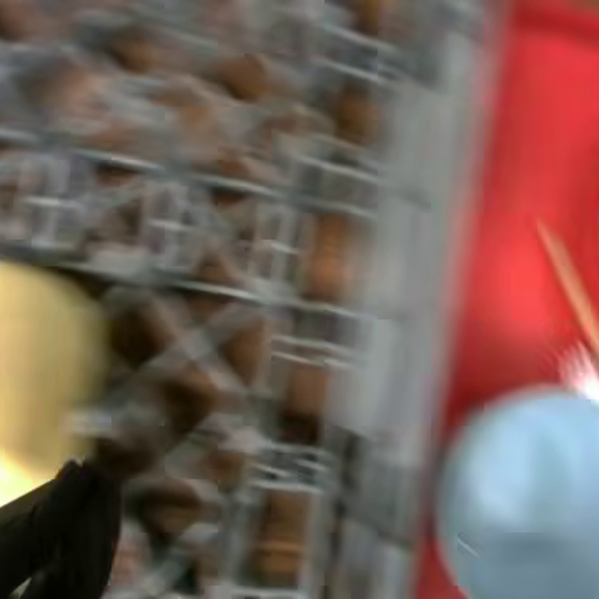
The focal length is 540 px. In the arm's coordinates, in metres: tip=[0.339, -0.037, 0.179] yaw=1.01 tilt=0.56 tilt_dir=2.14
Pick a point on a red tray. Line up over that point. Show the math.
Red tray: pixel (594, 69)
Going straight down, the gripper lands at: (282, 381)
Error right in the image ≈ 0.189 m
Error up in the image ≈ 0.190 m
Image right, in the arm's axes = (cos(yaw), sin(yaw)) = (cos(1.01), sin(1.01)) = (0.532, 0.847)
Image up, in the arm's axes = (-sin(yaw), cos(yaw)) = (-0.847, 0.532)
Move = error right × image right + error up × image up = 0.189 × (0.532, 0.847) + 0.190 × (-0.847, 0.532) = (-0.060, 0.261) m
New position = tip + move = (0.339, -0.037) + (-0.060, 0.261) = (0.279, 0.224) m
Distance to move = √((-0.060)² + 0.261²) = 0.268 m
Lined up to begin with (within 0.02 m)? 0.268 ≥ 0.02, so no
